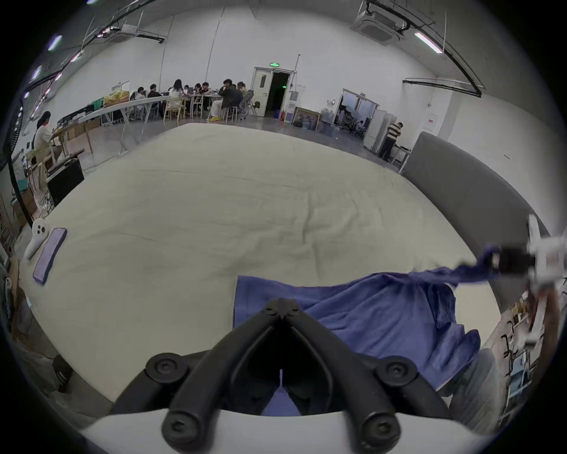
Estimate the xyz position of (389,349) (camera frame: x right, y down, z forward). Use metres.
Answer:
(0.182, 0.209, 0.199)

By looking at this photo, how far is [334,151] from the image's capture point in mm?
1114

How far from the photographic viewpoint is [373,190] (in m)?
0.699

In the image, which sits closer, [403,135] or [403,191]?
[403,191]

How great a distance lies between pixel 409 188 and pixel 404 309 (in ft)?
3.688

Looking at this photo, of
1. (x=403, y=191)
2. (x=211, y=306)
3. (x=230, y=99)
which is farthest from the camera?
(x=230, y=99)

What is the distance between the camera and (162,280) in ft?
0.696

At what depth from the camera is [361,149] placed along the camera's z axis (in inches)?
216.43

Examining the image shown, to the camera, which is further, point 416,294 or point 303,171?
point 303,171

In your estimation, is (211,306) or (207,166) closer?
(211,306)

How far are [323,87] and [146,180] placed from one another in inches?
288.67

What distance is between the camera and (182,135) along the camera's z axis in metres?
0.760

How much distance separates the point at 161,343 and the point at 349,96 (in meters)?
8.205

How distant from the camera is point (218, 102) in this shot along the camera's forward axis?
3.372m

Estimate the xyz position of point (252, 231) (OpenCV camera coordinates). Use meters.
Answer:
(-0.063, 0.007, 0.335)

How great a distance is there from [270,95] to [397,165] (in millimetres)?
5942

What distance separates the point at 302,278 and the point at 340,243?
0.141m

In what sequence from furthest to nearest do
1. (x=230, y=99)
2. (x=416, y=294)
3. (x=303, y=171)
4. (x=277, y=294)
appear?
(x=230, y=99) > (x=303, y=171) > (x=416, y=294) > (x=277, y=294)

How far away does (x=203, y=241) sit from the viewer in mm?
287

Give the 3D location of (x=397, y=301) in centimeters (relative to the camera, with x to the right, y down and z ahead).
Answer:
(23.5, 15.3, 27.3)

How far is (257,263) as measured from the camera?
0.926 ft

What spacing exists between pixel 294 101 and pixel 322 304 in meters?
7.122

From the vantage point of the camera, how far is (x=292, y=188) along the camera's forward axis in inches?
20.11
